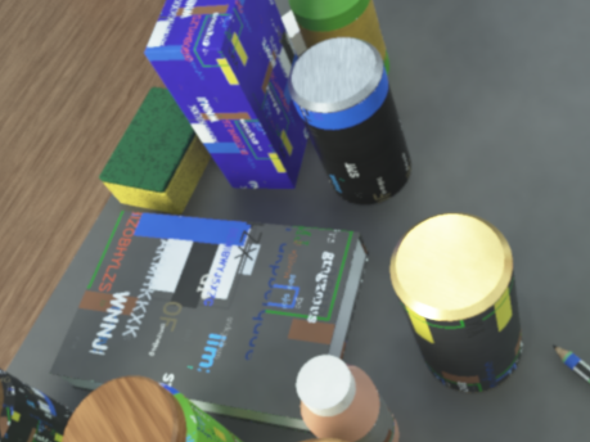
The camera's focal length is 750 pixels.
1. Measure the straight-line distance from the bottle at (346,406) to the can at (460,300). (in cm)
approximately 8.5 centimeters
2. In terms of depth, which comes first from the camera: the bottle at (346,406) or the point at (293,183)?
the bottle at (346,406)
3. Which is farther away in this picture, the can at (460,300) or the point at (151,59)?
the point at (151,59)
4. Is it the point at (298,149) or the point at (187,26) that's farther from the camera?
the point at (298,149)
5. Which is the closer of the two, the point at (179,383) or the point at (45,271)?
the point at (179,383)
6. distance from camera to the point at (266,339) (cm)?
approximately 51.0 centimeters
